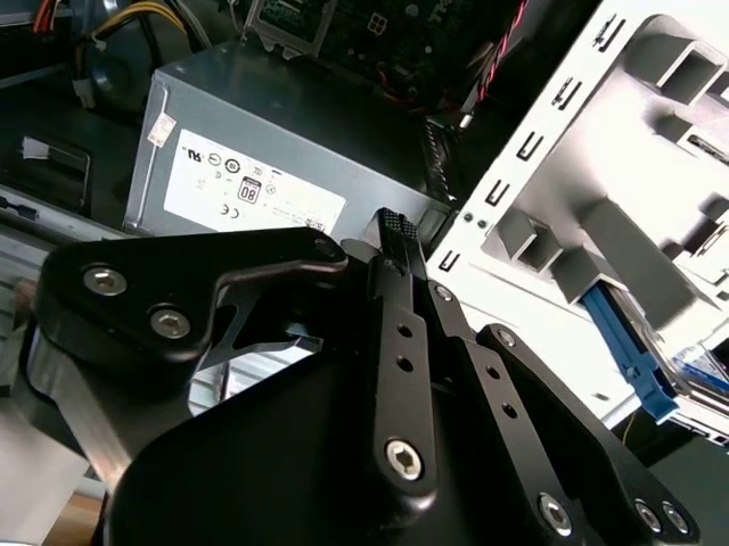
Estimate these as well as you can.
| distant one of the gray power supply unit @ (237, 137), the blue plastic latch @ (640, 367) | The blue plastic latch |
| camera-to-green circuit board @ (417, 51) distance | 29.4cm |
